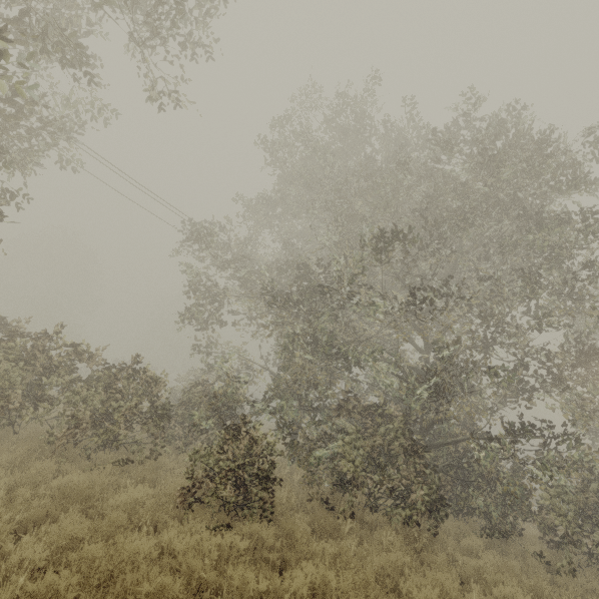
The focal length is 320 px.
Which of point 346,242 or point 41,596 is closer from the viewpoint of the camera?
point 41,596

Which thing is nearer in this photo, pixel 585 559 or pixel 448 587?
pixel 448 587

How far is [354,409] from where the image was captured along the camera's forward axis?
9.51 metres

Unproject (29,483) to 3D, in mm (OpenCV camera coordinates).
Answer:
(-5441, 3697, 6698)

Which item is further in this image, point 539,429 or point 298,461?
point 298,461

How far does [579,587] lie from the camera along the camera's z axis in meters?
7.73

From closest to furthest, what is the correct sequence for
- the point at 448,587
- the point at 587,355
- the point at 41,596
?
the point at 41,596
the point at 448,587
the point at 587,355

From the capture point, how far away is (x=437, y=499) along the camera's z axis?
29.3 ft

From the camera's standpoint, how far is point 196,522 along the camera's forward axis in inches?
245

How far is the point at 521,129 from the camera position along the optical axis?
8128 mm

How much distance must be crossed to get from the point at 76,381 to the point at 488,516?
13.8 meters

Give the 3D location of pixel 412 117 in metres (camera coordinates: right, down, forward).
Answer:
(4.45, -7.18, 12.34)

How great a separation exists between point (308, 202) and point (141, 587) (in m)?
12.1

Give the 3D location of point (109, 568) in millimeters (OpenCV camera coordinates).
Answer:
(-2521, 3575, 4421)

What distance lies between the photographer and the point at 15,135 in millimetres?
8633

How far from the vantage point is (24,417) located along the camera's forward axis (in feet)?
27.5

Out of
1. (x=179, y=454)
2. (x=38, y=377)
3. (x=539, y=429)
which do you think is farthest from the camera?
(x=179, y=454)

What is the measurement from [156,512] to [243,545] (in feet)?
6.79

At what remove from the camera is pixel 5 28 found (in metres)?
4.56

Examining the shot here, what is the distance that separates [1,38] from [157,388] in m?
7.83

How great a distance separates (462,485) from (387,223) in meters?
8.82

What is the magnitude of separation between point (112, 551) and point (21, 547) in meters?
1.27
